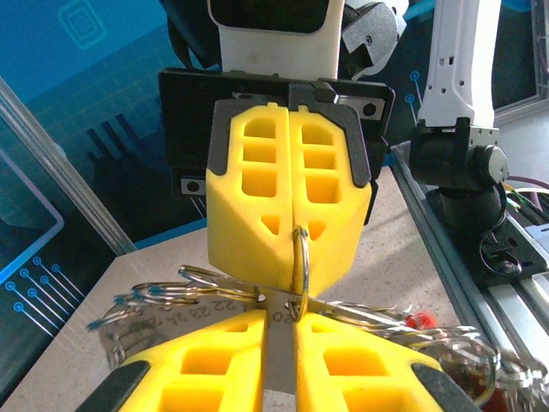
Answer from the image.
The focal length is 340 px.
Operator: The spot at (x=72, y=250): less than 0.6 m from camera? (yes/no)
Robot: no
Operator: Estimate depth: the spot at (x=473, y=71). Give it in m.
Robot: 0.330 m
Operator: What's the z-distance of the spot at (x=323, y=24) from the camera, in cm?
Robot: 12.7 cm
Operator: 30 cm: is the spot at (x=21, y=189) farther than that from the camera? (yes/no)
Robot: yes
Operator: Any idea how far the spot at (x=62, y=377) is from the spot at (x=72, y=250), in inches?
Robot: 12.8 in
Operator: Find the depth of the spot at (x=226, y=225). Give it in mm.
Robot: 96 mm
